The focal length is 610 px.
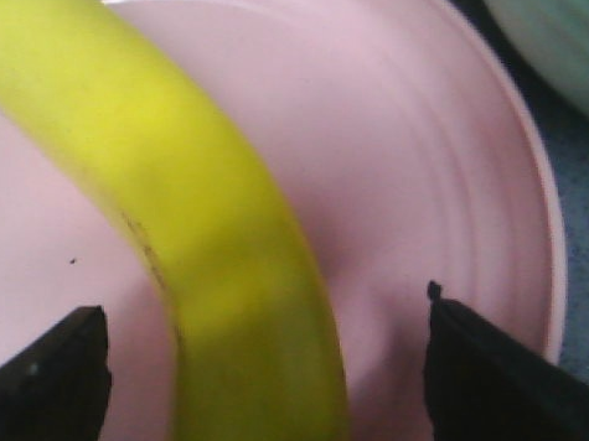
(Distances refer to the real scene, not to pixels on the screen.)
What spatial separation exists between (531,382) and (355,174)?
0.094 meters

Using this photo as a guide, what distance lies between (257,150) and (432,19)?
0.061 metres

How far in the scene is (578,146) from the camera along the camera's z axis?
0.595 feet

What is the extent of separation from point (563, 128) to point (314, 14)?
80 millimetres

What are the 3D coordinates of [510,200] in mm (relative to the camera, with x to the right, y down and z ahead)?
(55, -5, 161)

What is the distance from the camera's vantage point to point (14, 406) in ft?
0.248

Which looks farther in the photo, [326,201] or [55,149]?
[326,201]

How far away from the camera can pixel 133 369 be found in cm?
15.5

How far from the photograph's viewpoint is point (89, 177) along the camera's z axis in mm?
132

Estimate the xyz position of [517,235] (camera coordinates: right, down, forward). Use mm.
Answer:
(56, 4, 157)

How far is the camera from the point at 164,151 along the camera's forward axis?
12.8 centimetres

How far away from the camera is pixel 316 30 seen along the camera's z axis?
0.182m

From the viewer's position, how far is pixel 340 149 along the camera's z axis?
174 mm

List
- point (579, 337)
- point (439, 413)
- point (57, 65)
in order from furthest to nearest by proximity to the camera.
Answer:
point (579, 337), point (57, 65), point (439, 413)

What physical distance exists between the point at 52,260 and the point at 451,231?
0.354ft

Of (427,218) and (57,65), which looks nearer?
(57,65)

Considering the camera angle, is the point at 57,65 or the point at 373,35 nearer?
the point at 57,65

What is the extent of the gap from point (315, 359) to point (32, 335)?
0.265 feet

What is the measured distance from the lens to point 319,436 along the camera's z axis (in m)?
0.118

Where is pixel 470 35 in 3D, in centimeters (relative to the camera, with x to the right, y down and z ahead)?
(4.8, -5.0, 16.8)

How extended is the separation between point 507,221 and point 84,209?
0.373ft

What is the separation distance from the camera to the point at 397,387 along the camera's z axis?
0.500 feet

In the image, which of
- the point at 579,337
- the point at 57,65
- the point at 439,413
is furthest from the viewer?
the point at 579,337
